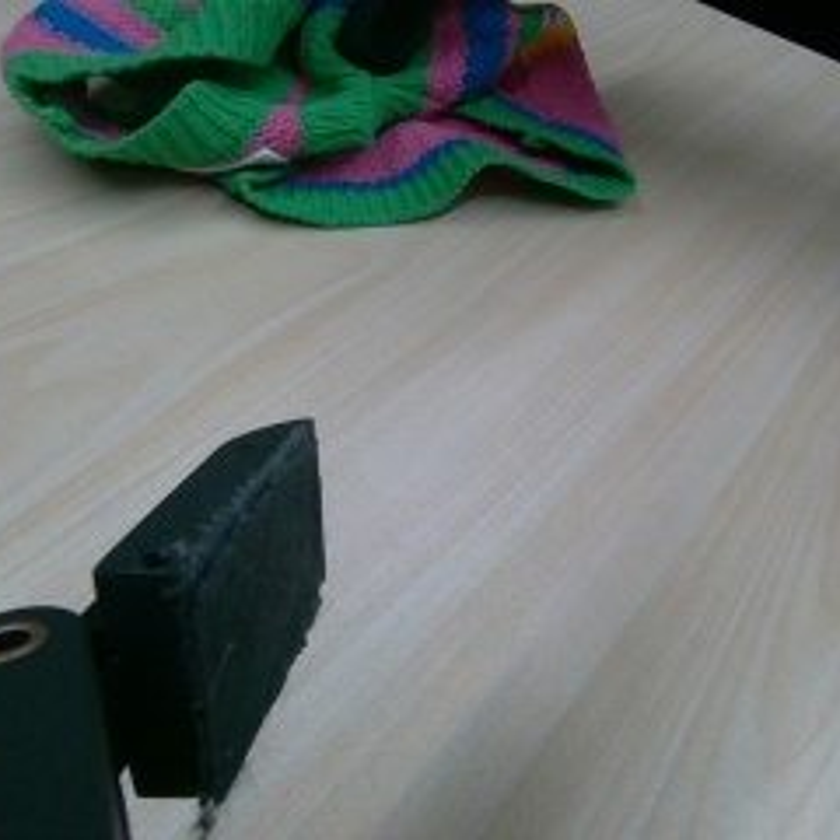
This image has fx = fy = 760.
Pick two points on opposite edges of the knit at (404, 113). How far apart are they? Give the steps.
Real span ≈ 19.2 cm
Edge pixels: (33, 113), (607, 113)
Span in pixels = 607 - 33 = 574 px
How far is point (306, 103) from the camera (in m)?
0.244
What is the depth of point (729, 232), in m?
0.283
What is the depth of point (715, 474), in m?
0.201
